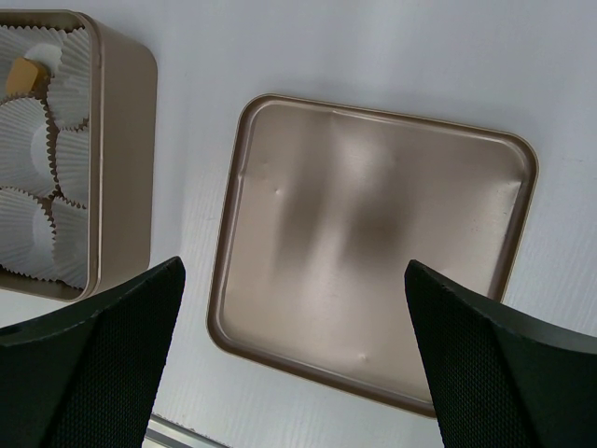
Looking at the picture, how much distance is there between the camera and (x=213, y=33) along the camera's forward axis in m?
0.251

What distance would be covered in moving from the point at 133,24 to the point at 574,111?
29.6cm

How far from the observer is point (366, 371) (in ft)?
0.827

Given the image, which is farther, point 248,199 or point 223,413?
point 223,413

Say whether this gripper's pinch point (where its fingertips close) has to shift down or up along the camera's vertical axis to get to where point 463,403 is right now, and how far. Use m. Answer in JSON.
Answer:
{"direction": "down", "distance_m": 0.031}

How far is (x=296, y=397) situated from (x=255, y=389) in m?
0.032

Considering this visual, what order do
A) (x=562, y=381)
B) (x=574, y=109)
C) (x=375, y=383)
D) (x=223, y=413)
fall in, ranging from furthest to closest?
(x=223, y=413), (x=375, y=383), (x=574, y=109), (x=562, y=381)

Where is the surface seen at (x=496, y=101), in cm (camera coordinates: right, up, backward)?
(11.6, 7.2, -21.4)

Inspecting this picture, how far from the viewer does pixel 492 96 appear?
21.4cm

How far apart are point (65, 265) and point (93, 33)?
16.1cm

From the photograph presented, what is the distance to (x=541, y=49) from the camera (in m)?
0.205

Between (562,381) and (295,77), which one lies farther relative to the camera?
(295,77)

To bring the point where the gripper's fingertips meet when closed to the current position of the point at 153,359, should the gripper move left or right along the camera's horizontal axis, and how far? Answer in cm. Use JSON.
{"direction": "left", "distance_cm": 4.5}

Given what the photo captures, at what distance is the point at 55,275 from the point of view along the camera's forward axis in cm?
27.4

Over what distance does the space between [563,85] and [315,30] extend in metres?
0.150

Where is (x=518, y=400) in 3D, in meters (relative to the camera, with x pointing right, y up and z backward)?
(0.044, -0.036, -0.073)

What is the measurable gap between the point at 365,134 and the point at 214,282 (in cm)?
15.0

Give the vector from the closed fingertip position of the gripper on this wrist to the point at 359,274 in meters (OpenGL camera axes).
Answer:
(0.043, -0.016, -0.095)

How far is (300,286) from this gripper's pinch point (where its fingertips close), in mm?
110

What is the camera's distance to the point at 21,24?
24.9 cm

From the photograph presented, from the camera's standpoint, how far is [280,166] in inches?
9.80

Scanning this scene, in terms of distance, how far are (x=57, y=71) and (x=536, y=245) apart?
1.097ft

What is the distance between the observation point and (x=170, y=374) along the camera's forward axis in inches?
11.55

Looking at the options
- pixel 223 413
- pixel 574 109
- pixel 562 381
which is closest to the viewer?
pixel 562 381

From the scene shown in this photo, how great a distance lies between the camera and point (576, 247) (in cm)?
21.2

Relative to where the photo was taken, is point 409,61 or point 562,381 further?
point 409,61

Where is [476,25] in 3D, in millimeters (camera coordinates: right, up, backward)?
(103, 116, -212)
